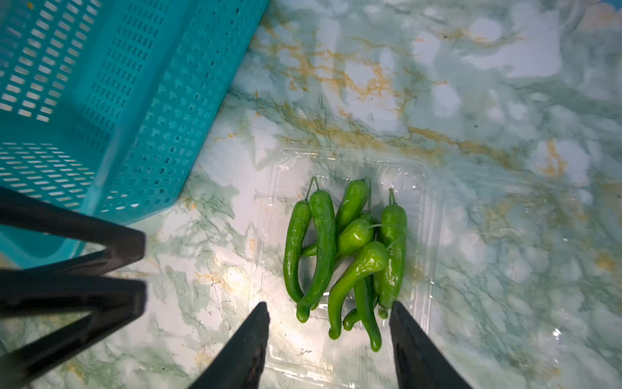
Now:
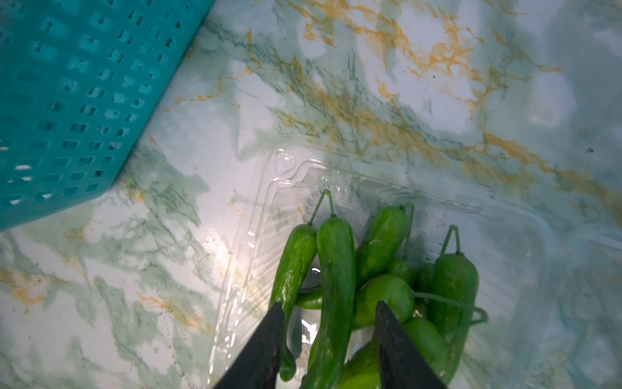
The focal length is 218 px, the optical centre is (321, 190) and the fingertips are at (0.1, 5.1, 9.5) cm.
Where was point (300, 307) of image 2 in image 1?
[304, 256]
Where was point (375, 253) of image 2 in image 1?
[347, 208]
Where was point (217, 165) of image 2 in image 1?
[243, 176]
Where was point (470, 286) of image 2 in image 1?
[401, 219]
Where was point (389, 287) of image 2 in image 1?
[356, 224]
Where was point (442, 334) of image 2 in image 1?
[387, 246]
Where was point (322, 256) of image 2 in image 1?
[314, 213]
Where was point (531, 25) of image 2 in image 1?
[424, 60]
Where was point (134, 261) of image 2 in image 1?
[192, 250]
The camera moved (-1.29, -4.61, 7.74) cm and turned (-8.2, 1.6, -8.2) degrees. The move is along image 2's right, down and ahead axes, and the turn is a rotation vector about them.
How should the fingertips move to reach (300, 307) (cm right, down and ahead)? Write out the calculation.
Match in image 1: (304, 256)
Lens distortion: small
Without the rotation = (304, 256) rotated by (8.2, -1.6, 8.2) degrees = (292, 220)
Shift in y = 220 - 307 = -87 px
Pixels from centre = 220 - 190 = 30 px
Depth = (focal length × move down - pixels from centre × move ahead) / shift = (218 × (-4.61) - 30 × 7.74) / (-87) = (-1004.98 - 232.2) / (-87) = -1237.18 / (-87) = 14.2 cm
Right of the camera ≈ -1.3 cm
Down from the camera ≈ 7.0 cm
Offset = (right, down, depth) - fingertips = (-1.3, 7.0, 14.2) - (0.1, 5.1, 9.5) = (-1.4, 1.9, 4.7) cm
Between the fingers? no
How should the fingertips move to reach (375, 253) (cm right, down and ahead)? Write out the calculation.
Match in image 1: (347, 208)
Lens distortion: small
Without the rotation = (347, 208) rotated by (8.2, -1.6, 8.2) degrees = (340, 180)
Shift in y = 180 - 253 = -73 px
Pixels from centre = 180 - 190 = -10 px
Depth = (focal length × move down - pixels from centre × move ahead) / shift = (218 × (-4.61) - (-10) × 7.74) / (-73) = (-1004.98 - (-77.4)) / (-73) = -927.58 / (-73) = 12.7 cm
Right of the camera ≈ 3.1 cm
Down from the camera ≈ 3.4 cm
Offset = (right, down, depth) - fingertips = (3.1, 3.4, 12.7) - (0.1, 5.1, 9.5) = (3.0, -1.7, 3.2) cm
Between the fingers? no
